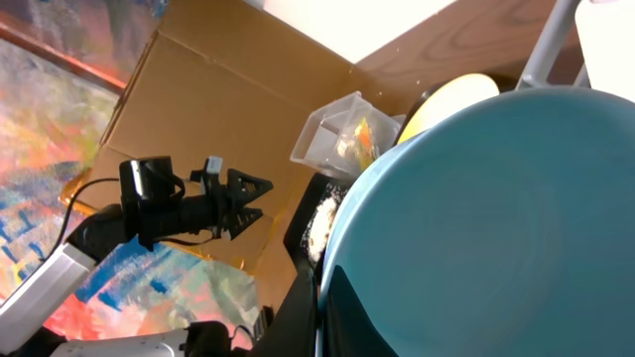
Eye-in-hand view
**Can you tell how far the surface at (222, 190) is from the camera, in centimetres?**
51.8 centimetres

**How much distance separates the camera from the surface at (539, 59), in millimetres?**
195 millimetres

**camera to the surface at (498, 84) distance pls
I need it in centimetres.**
37.1 centimetres

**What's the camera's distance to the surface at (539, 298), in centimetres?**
13.8 centimetres

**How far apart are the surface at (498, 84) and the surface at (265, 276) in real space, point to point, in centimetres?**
78.8 centimetres

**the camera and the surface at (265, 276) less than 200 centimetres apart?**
Yes

